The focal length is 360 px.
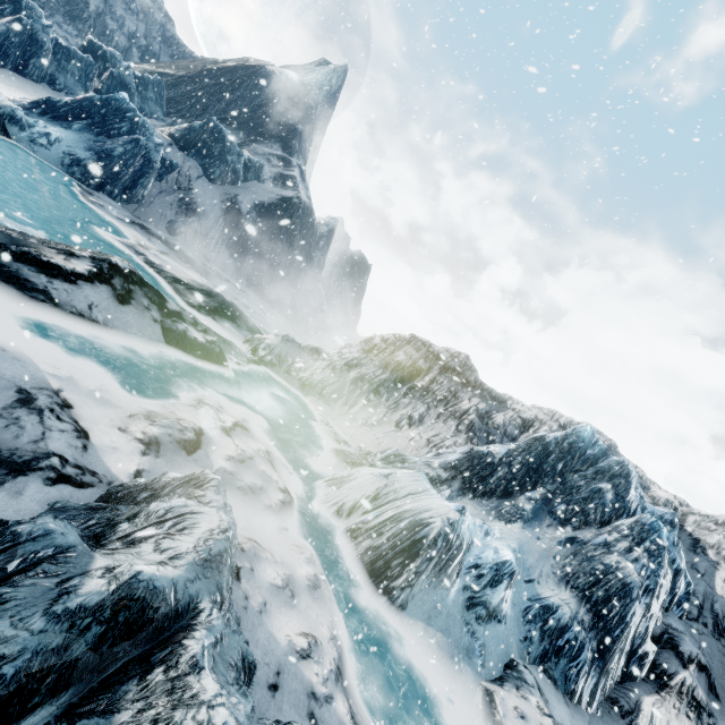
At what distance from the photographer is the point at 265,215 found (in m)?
33.5

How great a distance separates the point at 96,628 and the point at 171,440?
10.9ft

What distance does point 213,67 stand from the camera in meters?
43.7

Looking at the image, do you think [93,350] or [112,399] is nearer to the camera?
[112,399]

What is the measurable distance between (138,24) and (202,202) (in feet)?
222

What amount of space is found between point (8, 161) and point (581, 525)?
24.6 meters

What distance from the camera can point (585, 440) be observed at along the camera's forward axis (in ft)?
38.5

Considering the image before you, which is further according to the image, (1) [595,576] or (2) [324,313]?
(2) [324,313]

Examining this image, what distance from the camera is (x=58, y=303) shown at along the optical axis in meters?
6.25

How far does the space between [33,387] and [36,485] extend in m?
1.64

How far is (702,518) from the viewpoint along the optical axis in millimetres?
11906

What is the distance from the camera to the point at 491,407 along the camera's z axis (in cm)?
1540

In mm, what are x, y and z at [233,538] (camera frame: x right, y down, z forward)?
(-921, 1261, 2596)

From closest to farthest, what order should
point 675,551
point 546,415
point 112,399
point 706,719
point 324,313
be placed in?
point 112,399 < point 706,719 < point 675,551 < point 546,415 < point 324,313

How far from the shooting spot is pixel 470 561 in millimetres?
6891

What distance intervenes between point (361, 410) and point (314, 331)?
985 inches

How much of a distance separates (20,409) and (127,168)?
26.5m

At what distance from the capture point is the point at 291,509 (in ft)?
18.9

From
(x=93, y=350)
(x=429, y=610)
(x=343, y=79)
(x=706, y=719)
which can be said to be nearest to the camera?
(x=429, y=610)

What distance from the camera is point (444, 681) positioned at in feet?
15.7

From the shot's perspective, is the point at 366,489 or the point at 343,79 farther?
the point at 343,79

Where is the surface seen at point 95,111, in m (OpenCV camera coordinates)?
(-17.09, -16.07, 23.22)

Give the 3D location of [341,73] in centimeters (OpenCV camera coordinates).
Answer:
(-320, -4421, 5538)
